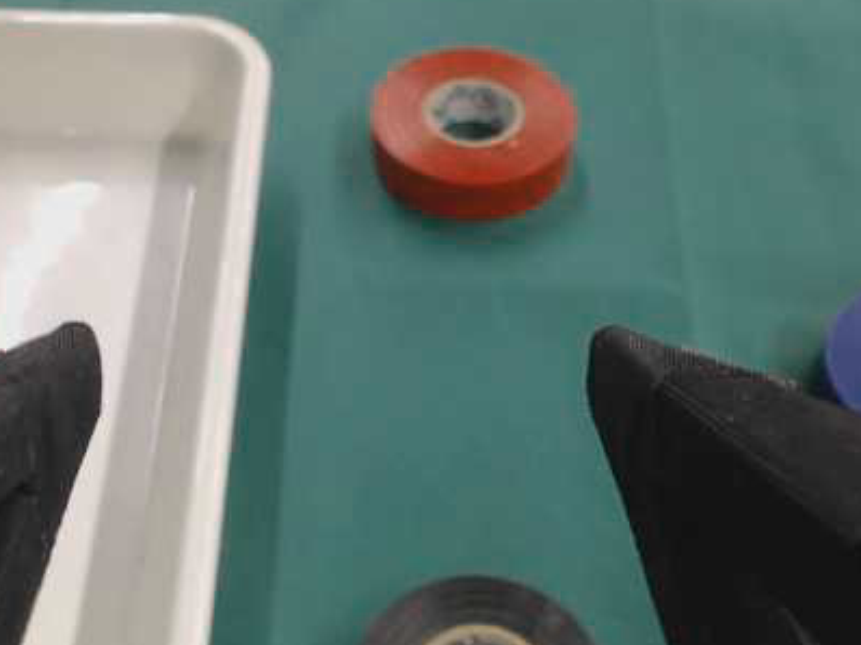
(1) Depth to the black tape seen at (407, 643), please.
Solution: 367mm.
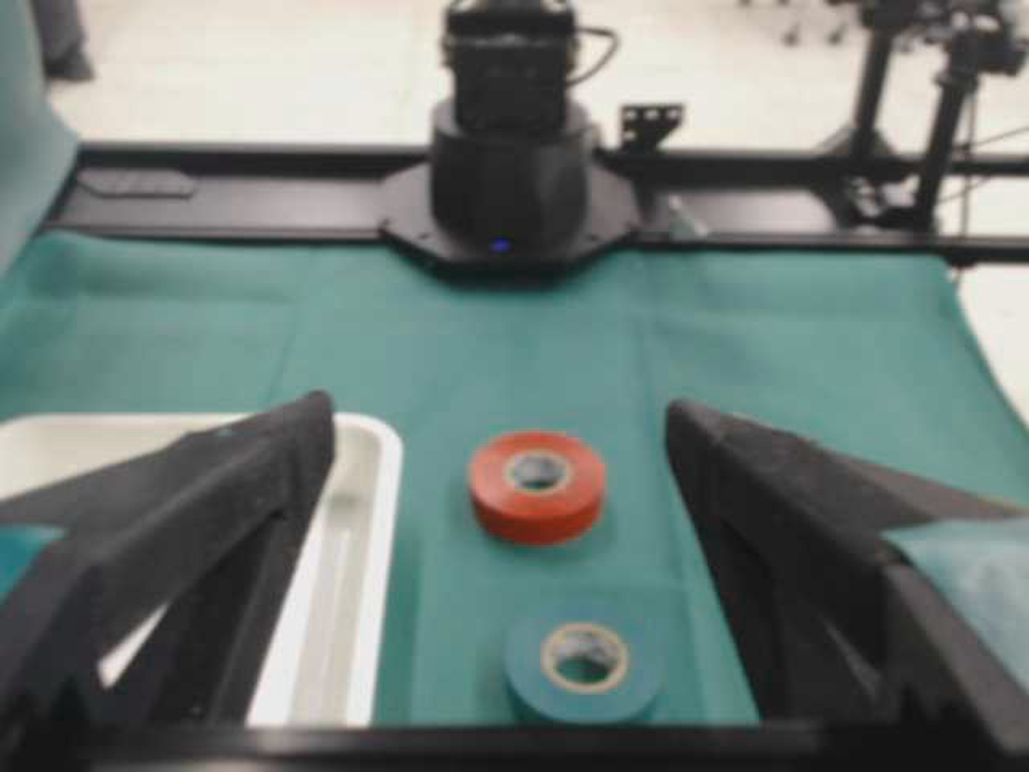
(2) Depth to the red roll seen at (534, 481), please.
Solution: 584mm.
